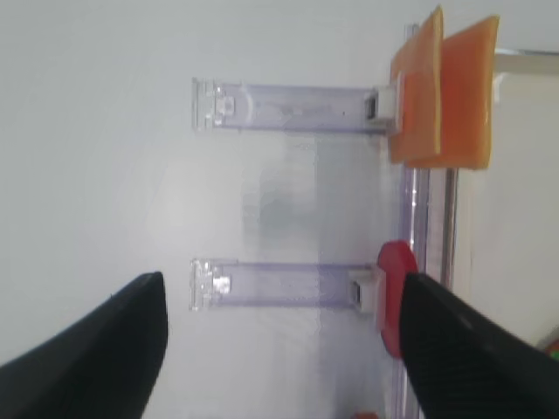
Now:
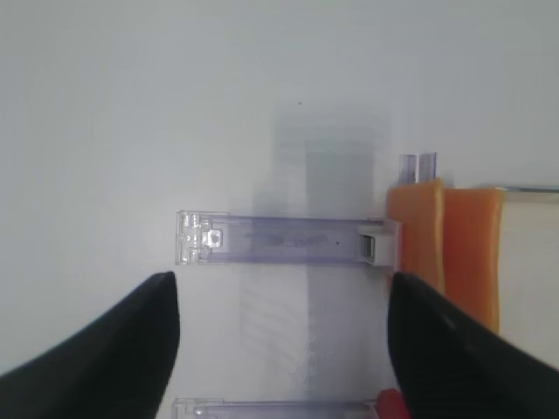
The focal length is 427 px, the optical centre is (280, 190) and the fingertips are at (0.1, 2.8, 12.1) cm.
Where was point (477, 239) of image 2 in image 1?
[472, 72]
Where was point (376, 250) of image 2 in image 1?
[379, 105]
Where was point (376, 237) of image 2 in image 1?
[380, 93]
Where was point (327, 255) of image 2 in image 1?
[333, 123]
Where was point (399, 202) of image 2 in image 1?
[402, 57]
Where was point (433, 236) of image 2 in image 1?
[432, 69]
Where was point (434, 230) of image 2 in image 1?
[433, 62]
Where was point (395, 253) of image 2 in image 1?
[396, 106]
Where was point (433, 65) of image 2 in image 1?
out of view
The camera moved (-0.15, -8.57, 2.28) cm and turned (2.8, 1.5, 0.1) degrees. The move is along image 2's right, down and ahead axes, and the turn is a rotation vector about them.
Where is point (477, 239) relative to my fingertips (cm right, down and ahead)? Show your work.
Match in image 1: (472, 72)
Lens distortion: small
Without the rotation = (472, 72) rotated by (-2.8, -1.5, -0.1) degrees = (456, 95)
Parallax in y = 95 - 239 = -144 px
Pixels from centre = 95 - 190 = -95 px
Depth = (focal length * move down - pixels from centre * move ahead) / parallax = (427 * (-8.57) - (-95) * 2.28) / (-144) = (-3659.39 - (-216.6)) / (-144) = -3442.79 / (-144) = 23.9 cm
Right of the camera = (x - centre x) * depth / focal length = (477 - 280) * 23.9 / 427 = 11.0 cm
Down from the camera = (y - centre y) * depth / focal length = (239 - 190) * 23.9 / 427 = 2.7 cm
Offset = (right, down, depth) - fingertips = (11.0, 2.7, 23.9) - (0.1, 2.8, 12.1) = (10.9, -0.1, 11.8) cm
Would closing now pinch that exact spot? no
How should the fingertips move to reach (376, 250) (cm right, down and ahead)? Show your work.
Match in image 1: (379, 105)
Lens distortion: small
Without the rotation = (379, 105) rotated by (-2.8, -1.5, -0.1) degrees = (366, 127)
Parallax in y = 127 - 250 = -123 px
Pixels from centre = 127 - 190 = -63 px
Depth = (focal length * move down - pixels from centre * move ahead) / parallax = (427 * (-8.57) - (-63) * 2.28) / (-123) = (-3659.39 - (-143.64)) / (-123) = -3515.75 / (-123) = 28.6 cm
Right of the camera = (x - centre x) * depth / focal length = (376 - 280) * 28.6 / 427 = 6.4 cm
Down from the camera = (y - centre y) * depth / focal length = (250 - 190) * 28.6 / 427 = 4.0 cm
Offset = (right, down, depth) - fingertips = (6.4, 4.0, 28.6) - (0.1, 2.8, 12.1) = (6.3, 1.2, 16.5) cm
Would closing now pinch that exact spot? no
